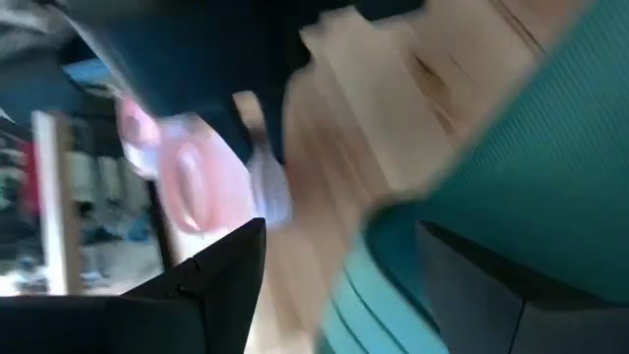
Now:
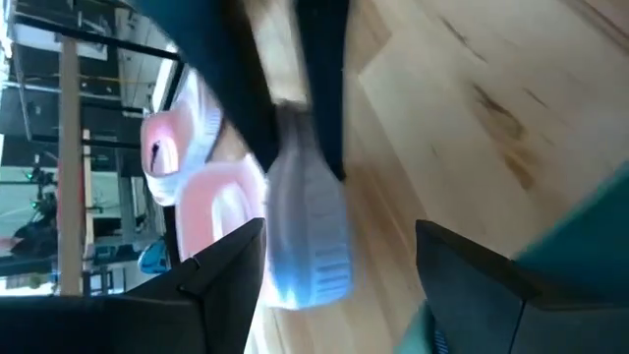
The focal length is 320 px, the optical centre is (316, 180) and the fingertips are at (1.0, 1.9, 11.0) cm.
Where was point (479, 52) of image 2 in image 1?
[414, 24]
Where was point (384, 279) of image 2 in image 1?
[336, 199]
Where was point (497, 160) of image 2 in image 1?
[428, 113]
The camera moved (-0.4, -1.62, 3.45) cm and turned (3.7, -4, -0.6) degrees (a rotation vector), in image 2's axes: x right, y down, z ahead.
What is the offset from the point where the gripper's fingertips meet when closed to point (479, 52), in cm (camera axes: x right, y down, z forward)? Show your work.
Match in image 1: (414, 24)
Lens distortion: small
Without the rotation = (414, 24) rotated by (-3.7, 4, 0.6) degrees = (437, 47)
Disparity in x = 437 − 479 = -42 px
Pixels from centre = 437 − 316 = 121 px
Depth = (focal length × move right − pixels from centre × move ahead) / disparity = (320 × (-0.4) − 121 × 3.45) / (-42) = (-128 − 417.45) / (-42) = -545.45 / (-42) = 13.0 cm
Right of the camera = (x − centre x) × depth / focal length = (479 − 316) × 13.0 / 320 = 6.6 cm
Down from the camera = (y − centre y) × depth / focal length = (52 − 180) × 13.0 / 320 = -5.2 cm
From the fingertips = (right, down, depth) − fingertips = (6.6, -5.2, 13.0) − (1.0, 1.9, 11.0) = (5.6, -7.1, 2.0) cm
Between the fingers? no
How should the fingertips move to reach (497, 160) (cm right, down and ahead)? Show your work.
Match in image 1: (428, 113)
Lens distortion: small
Without the rotation = (428, 113) rotated by (-3.7, 4, 0.6) degrees = (453, 134)
Disparity in x = 453 − 497 = -44 px
Pixels from centre = 453 − 316 = 137 px
Depth = (focal length × move right − pixels from centre × move ahead) / disparity = (320 × (-0.4) − 137 × 3.45) / (-44) = (-128 − 472.65) / (-44) = -600.65 / (-44) = 13.7 cm
Right of the camera = (x − centre x) × depth / focal length = (497 − 316) × 13.7 / 320 = 7.7 cm
Down from the camera = (y − centre y) × depth / focal length = (160 − 180) × 13.7 / 320 = -0.9 cm
From the fingertips = (right, down, depth) − fingertips = (7.7, -0.9, 13.7) − (1.0, 1.9, 11.0) = (6.7, -2.8, 2.7) cm
Between the fingers? no
